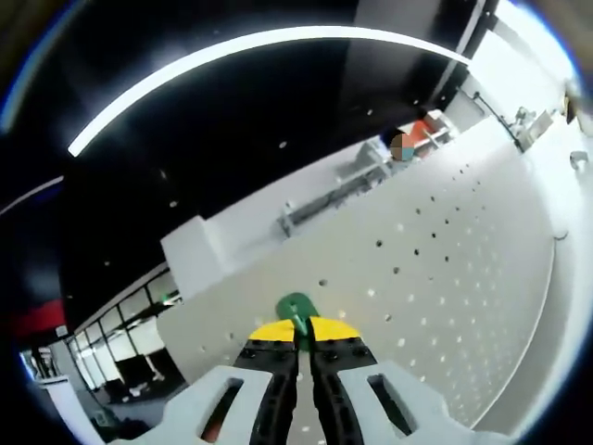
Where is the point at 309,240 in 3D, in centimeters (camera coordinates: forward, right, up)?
(14.0, 0.7, -1.0)

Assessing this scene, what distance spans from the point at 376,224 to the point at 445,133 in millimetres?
4613

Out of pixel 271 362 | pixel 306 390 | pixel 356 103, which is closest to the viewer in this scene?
pixel 271 362

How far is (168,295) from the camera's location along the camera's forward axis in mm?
2783

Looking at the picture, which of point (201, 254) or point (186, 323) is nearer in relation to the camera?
point (186, 323)

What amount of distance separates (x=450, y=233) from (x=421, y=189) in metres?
0.051

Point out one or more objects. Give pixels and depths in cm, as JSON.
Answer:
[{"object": "perforated mounting plate", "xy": [445, 278], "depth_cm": 13.2}]

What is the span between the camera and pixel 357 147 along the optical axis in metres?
3.248

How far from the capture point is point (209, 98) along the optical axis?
4.353 feet

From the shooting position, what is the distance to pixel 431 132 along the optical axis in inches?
139.16

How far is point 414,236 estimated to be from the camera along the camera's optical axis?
142 mm

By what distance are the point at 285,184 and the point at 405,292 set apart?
2.913 meters

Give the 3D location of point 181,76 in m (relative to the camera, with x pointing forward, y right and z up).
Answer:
(0.970, -0.905, 1.147)

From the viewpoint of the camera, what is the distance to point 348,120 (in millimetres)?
2622

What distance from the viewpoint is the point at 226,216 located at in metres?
2.763

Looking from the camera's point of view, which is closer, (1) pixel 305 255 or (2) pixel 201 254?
(1) pixel 305 255

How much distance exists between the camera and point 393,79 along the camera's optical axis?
2.210 metres

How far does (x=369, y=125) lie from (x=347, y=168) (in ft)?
2.966
